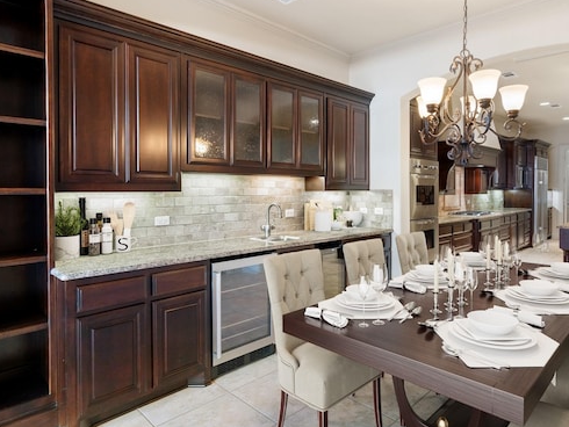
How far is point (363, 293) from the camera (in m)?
1.909
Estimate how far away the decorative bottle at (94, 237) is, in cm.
259.8
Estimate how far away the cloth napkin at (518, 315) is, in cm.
168.7
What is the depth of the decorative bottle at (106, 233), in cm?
267.0
